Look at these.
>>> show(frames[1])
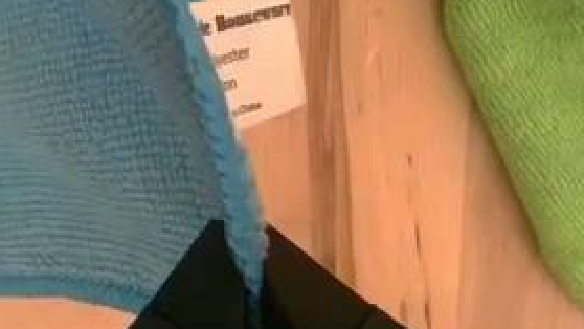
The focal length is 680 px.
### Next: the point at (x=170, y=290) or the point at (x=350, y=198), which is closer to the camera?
The point at (x=170, y=290).

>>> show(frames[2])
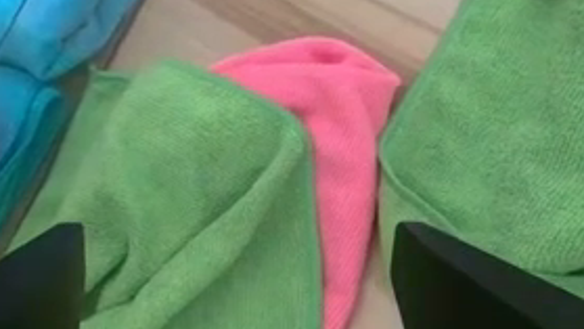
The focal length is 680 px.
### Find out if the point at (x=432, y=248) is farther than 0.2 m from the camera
No.

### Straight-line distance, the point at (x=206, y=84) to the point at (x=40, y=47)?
0.107 m.

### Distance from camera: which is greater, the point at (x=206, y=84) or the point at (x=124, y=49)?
The point at (x=124, y=49).

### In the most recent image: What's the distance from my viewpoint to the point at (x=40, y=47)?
0.353 m.

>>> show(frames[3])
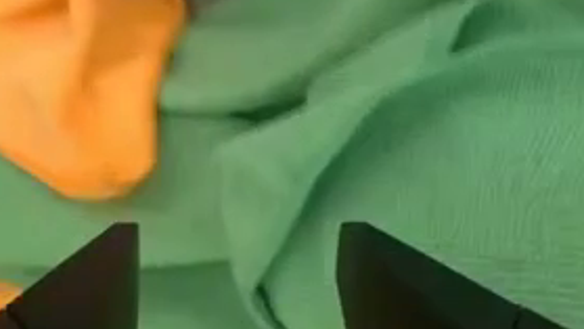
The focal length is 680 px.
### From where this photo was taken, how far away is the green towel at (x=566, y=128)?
0.209 m.

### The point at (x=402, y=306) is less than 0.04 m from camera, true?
No.

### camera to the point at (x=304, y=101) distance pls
0.247 m.

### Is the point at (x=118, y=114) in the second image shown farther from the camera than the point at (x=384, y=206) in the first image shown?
Yes.

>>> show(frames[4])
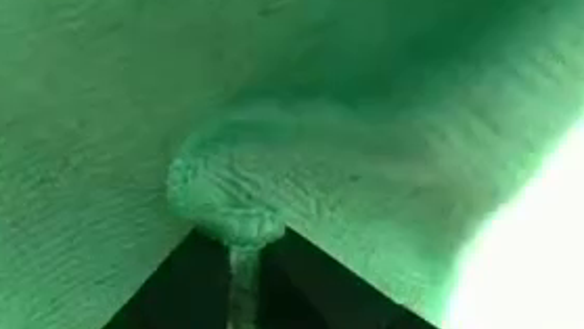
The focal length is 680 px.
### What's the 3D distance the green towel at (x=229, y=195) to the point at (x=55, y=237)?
0.033 m.

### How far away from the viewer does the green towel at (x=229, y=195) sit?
0.096 m.

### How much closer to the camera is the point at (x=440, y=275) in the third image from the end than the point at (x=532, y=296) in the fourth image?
0.235 m.

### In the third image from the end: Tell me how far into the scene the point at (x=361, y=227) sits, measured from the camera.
0.308 m.

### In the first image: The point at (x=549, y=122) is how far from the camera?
0.228 m.

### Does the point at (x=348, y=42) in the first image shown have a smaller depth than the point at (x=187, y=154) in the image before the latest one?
Yes.

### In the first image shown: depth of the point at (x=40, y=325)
0.215 m.

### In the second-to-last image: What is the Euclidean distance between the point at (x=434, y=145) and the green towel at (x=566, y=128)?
0.037 m.

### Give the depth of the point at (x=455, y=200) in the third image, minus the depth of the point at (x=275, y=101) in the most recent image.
0.125 m.

